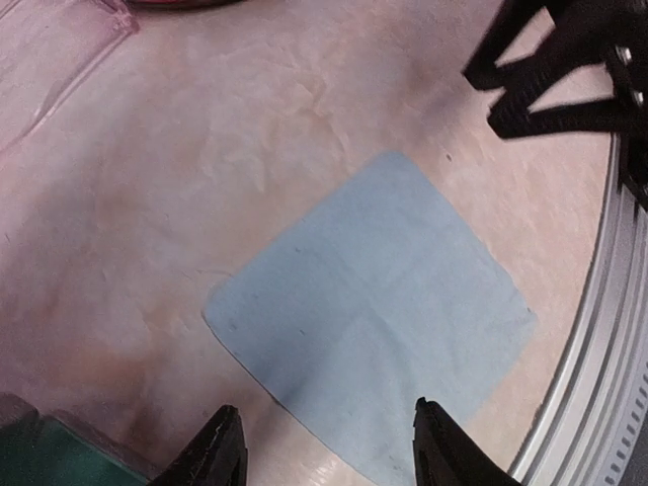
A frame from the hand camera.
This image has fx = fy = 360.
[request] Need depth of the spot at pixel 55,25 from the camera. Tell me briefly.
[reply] I'd say 6.7 inches.
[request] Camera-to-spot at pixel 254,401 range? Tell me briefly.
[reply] Somewhere near 5.7 inches.
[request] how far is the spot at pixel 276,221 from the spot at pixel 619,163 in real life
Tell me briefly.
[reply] The distance is about 12.2 inches.
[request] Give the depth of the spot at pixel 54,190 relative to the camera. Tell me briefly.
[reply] 5.8 inches.
